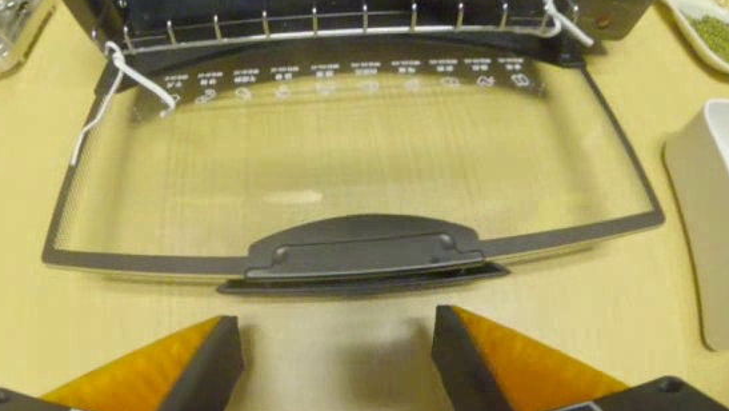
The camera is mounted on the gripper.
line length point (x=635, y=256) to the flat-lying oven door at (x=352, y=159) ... 16.0 centimeters
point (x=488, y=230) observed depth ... 19.5 centimeters
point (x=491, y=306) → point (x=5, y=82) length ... 36.2 centimeters
